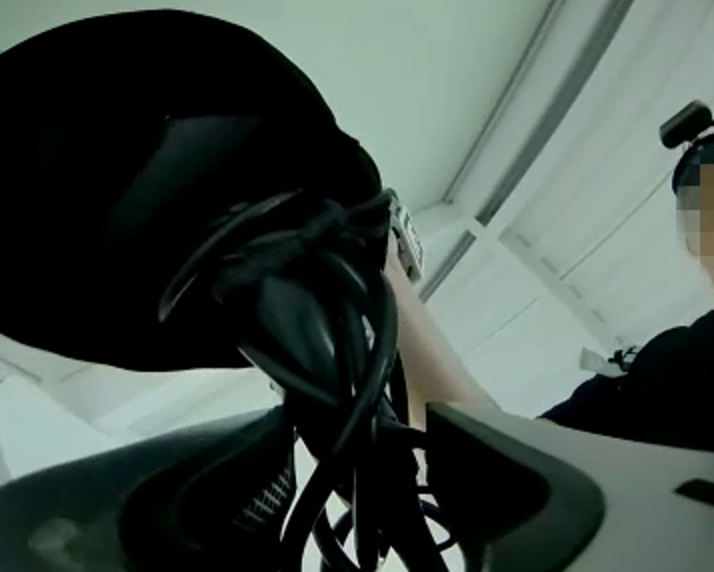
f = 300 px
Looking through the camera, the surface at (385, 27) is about 57.3 centimetres away.
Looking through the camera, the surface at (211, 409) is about 169.5 centimetres away.
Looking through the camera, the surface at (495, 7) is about 71.0 centimetres away.
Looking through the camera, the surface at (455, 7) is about 63.1 centimetres away.
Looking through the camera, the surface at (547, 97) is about 112.1 centimetres away.
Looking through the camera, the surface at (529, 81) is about 112.8 centimetres away.
